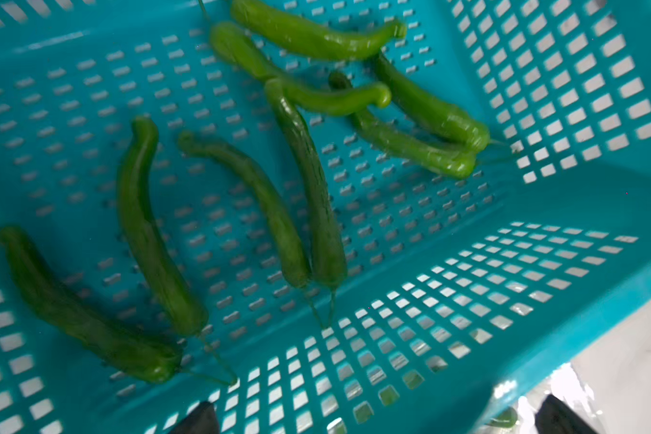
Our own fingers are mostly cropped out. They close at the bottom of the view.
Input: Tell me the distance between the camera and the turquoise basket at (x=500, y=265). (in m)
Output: About 0.167 meters.
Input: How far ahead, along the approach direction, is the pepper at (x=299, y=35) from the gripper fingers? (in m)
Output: Around 0.151 meters forward.
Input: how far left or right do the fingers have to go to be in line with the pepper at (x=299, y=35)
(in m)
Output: Close to 0.042 meters left.
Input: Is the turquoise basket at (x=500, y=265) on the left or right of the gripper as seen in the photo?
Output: Right, that's it.
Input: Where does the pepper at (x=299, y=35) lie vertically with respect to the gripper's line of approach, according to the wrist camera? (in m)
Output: That's 0.099 meters up, gripper frame.
